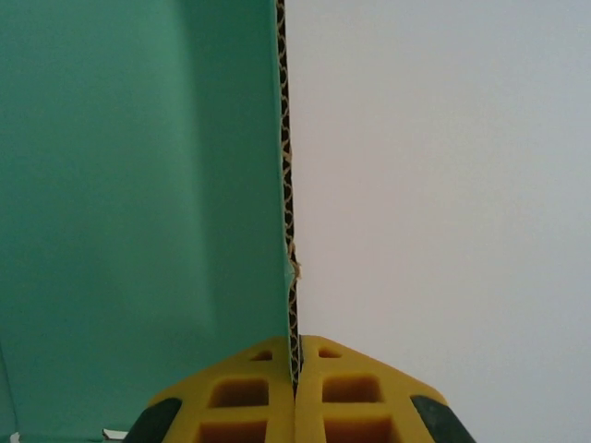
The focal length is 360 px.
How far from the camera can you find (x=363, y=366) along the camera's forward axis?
2.87 inches

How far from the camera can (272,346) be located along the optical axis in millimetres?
86

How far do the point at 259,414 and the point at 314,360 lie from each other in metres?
0.020

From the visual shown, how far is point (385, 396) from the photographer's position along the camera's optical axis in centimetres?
6.3

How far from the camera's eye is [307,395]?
64mm

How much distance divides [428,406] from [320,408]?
0.018 meters

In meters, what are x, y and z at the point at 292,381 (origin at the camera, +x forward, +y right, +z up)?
(0.069, -0.001, -0.031)

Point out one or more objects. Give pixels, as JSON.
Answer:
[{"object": "paper box", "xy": [139, 185]}, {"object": "bare table", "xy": [443, 185]}]

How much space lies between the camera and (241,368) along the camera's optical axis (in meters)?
0.074

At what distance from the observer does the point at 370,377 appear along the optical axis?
0.230 feet

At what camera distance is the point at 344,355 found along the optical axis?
0.081 meters

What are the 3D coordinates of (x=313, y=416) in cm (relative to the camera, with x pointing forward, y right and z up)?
(5.8, 0.3, -3.2)

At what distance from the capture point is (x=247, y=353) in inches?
3.19
